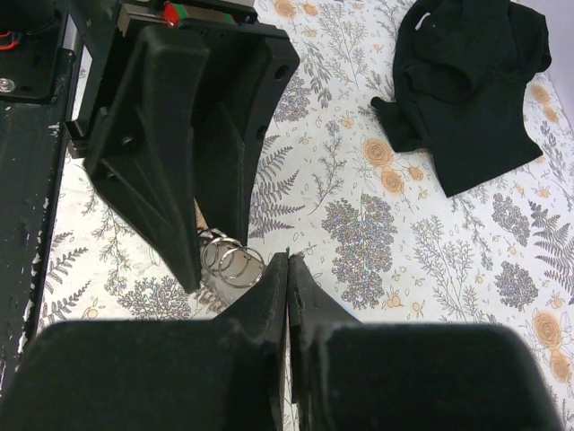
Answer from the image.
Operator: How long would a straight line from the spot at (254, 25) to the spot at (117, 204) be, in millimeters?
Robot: 110 millimetres
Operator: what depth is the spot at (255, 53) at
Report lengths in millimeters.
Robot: 156 millimetres
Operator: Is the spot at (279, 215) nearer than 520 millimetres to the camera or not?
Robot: yes
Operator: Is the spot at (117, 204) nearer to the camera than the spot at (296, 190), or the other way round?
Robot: the spot at (117, 204)
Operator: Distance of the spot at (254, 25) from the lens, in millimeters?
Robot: 154 millimetres
